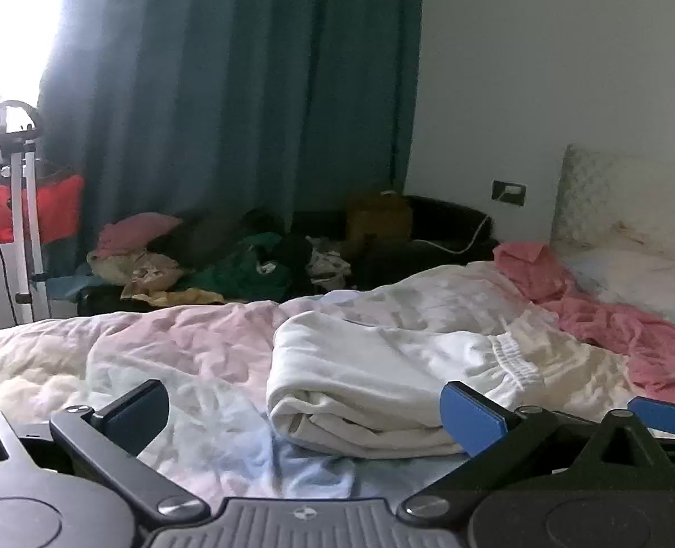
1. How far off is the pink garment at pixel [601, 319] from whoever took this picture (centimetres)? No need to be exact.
93cm
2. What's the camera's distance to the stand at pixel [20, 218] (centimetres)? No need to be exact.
93cm
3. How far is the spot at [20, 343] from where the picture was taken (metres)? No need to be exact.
0.52m
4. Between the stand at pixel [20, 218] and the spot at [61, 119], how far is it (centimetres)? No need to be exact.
53cm
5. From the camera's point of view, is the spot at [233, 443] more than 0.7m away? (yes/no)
no
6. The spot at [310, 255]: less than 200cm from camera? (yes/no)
yes
